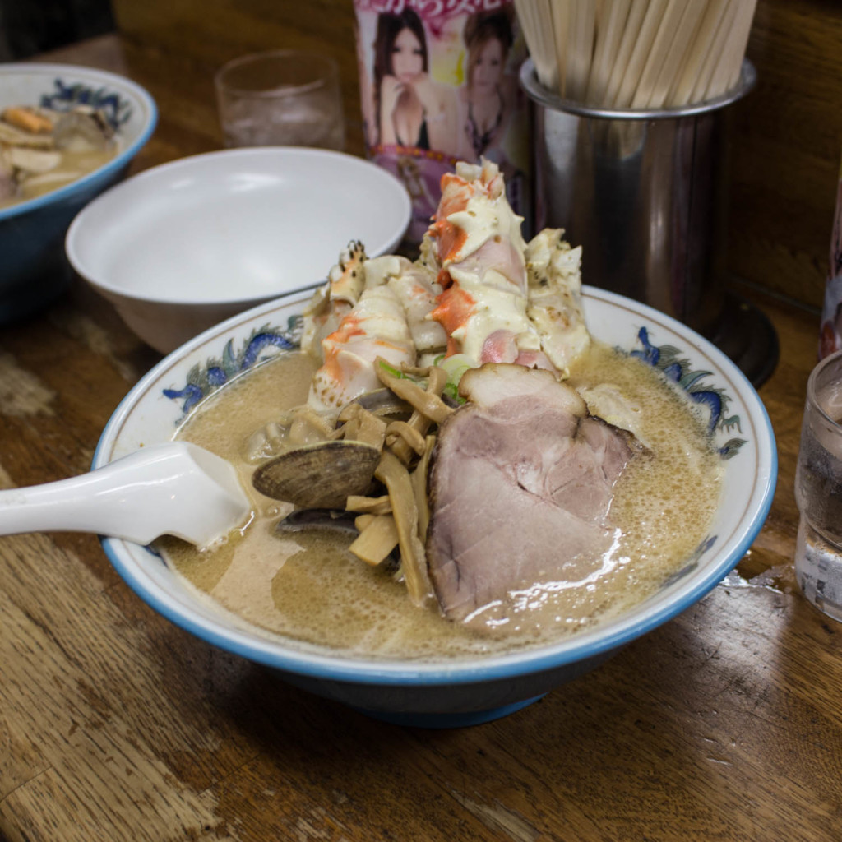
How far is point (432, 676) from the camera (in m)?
0.35
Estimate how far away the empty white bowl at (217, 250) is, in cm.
59.5
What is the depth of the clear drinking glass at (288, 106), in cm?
69.1
